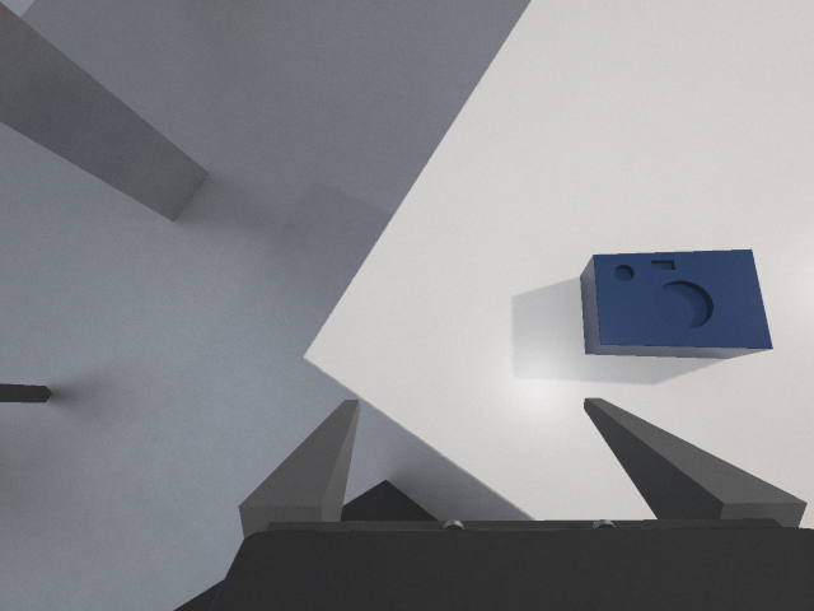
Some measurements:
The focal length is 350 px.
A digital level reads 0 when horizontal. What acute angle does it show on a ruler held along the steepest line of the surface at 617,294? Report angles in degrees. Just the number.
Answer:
0
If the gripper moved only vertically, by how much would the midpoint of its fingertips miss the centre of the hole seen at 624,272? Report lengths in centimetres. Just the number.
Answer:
14.3
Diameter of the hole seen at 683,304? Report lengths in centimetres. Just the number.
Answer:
3.5
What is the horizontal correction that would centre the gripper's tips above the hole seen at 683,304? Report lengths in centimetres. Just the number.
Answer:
15.6
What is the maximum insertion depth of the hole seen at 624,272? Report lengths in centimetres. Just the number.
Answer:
0.8
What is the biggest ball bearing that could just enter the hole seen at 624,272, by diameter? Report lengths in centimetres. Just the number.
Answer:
1.3
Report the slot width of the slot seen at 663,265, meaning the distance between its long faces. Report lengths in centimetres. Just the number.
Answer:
0.7
